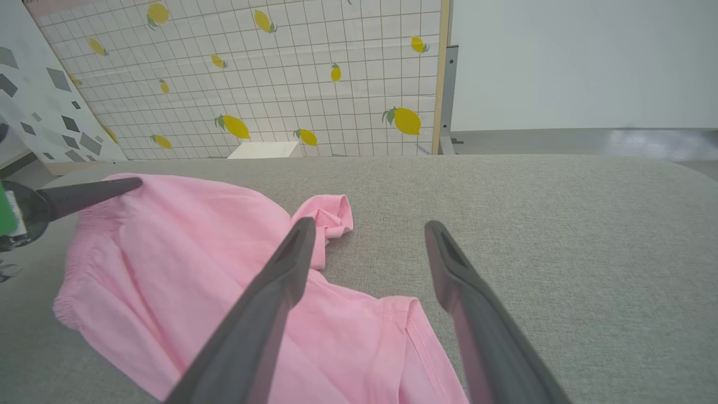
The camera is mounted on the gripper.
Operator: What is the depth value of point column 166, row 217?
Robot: 23.9 cm.
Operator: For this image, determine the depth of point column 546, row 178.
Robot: 32.5 cm.
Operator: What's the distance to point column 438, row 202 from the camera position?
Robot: 30.2 cm.
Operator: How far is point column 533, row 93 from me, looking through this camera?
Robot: 89.1 cm.
